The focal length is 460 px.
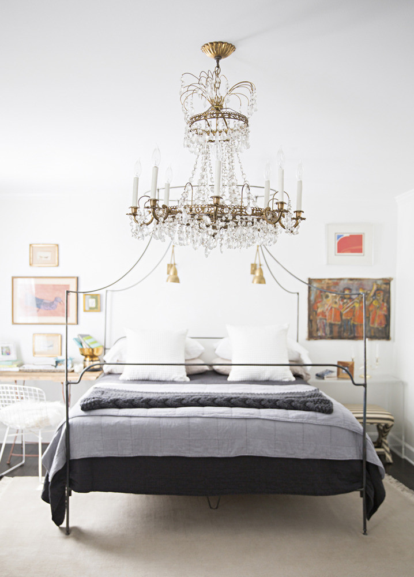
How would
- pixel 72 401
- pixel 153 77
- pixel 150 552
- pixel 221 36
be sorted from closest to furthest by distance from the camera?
pixel 221 36 → pixel 153 77 → pixel 150 552 → pixel 72 401

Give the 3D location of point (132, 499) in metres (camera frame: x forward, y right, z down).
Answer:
(3.45, -0.56, 1.58)

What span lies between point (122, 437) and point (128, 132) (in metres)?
1.95

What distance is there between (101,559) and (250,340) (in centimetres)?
226

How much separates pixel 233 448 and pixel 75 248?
9.81 ft

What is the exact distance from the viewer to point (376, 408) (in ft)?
14.7

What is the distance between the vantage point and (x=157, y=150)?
2.29m

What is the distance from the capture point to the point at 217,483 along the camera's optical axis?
2830 millimetres

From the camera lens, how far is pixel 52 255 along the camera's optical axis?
16.1 ft

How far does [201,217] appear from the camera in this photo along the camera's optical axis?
221cm

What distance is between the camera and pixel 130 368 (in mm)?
4184

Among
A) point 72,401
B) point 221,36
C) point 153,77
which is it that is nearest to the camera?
point 221,36

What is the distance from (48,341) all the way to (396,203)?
13.1 ft

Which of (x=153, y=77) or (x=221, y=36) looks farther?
(x=153, y=77)

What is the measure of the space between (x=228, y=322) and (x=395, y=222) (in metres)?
2.09

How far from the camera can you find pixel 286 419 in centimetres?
290

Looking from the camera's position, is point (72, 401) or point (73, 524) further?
point (72, 401)

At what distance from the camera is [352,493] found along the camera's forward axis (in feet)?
11.8

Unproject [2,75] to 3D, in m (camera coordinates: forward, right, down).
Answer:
(2.20, -0.98, -1.02)

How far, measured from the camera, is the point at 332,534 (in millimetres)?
2953

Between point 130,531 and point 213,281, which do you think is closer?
point 130,531

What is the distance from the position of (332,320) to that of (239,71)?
3327 millimetres

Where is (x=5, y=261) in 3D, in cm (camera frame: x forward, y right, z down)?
(493, -216, -29)
